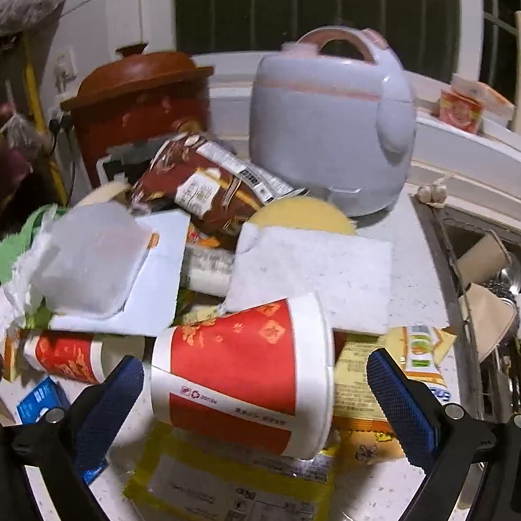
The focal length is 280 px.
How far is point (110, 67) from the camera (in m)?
0.248
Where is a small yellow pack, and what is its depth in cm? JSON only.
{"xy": [246, 494], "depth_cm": 12.0}
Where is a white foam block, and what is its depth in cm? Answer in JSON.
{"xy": [279, 263], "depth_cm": 16.8}
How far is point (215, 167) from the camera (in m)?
0.248
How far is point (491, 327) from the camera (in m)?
0.254
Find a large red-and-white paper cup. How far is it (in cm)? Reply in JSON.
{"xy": [248, 377], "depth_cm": 11.6}
